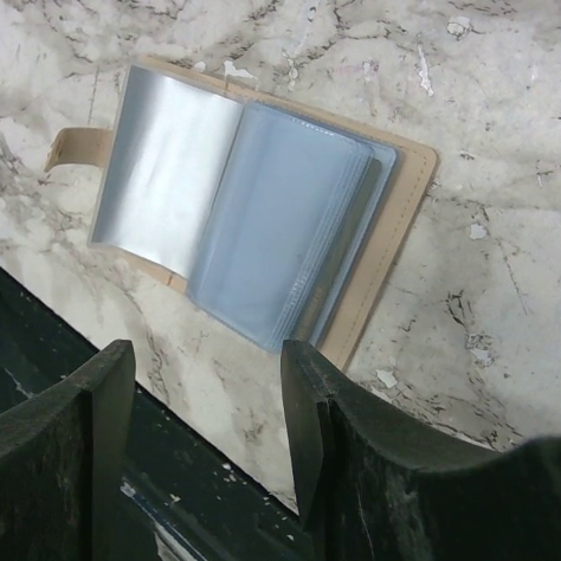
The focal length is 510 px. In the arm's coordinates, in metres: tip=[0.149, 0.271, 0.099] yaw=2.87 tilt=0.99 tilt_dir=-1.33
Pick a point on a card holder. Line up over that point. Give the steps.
Card holder: pixel (296, 166)
Where the gripper would land: (331, 320)
Gap right in the picture: about -0.010 m
Gap up in the picture: about 0.064 m
Picture right, in the arm's axes = (cos(yaw), sin(yaw)) = (cos(2.87), sin(2.87)) = (-0.963, 0.268)
Picture up, in the arm's axes = (-sin(yaw), cos(yaw)) = (-0.268, -0.963)
Move = gap right * picture right + gap up * picture up = -0.010 * (-0.963, 0.268) + 0.064 * (-0.268, -0.963) = (-0.008, -0.064) m
Goal = tip + move = (0.149, 0.271) + (-0.008, -0.064) = (0.141, 0.207) m
Distance to move = sqrt((-0.008)^2 + (-0.064)^2) = 0.064 m
Lined up before the move (within 0.02 m)? 0.064 >= 0.02, so no
